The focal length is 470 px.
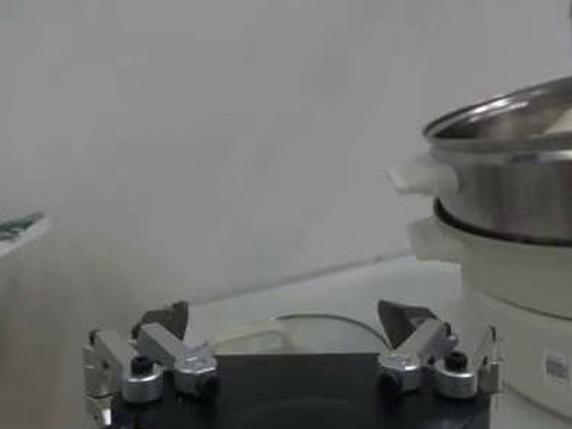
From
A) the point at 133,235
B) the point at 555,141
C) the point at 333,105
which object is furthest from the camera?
the point at 133,235

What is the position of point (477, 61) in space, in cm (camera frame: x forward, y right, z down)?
(66.7, 26.6, -21.5)

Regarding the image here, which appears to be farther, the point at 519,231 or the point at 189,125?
the point at 189,125

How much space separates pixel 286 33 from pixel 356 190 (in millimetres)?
251

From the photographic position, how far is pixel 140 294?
30.50 inches

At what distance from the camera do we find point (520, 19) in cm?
65.2

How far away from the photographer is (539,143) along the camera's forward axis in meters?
0.293

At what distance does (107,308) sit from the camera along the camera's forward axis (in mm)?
783

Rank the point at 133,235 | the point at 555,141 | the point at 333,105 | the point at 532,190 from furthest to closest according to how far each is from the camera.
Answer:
the point at 133,235
the point at 333,105
the point at 532,190
the point at 555,141

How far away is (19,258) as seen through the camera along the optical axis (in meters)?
0.767

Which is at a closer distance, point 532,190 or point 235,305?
point 532,190

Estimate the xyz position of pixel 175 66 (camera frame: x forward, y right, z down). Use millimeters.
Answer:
(682, -165, -218)

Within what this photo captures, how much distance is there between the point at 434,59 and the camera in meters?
0.668

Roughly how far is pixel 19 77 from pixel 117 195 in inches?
9.16

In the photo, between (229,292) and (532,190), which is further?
(229,292)

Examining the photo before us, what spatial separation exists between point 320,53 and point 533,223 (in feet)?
1.438

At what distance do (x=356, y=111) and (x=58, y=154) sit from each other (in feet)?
1.525

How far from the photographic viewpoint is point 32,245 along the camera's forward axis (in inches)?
29.94

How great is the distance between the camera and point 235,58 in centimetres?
67.6

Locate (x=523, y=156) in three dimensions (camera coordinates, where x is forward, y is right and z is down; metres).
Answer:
(0.304, 0.149, -0.037)

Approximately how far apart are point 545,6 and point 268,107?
0.399m

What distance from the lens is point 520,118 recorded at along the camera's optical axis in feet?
1.612

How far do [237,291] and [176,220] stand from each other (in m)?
0.150
